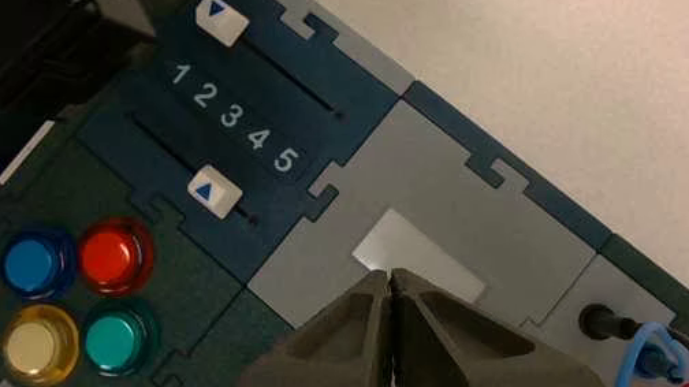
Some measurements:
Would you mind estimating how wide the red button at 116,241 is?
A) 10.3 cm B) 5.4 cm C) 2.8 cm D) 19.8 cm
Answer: C)
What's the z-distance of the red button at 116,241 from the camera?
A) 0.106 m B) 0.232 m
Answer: B)
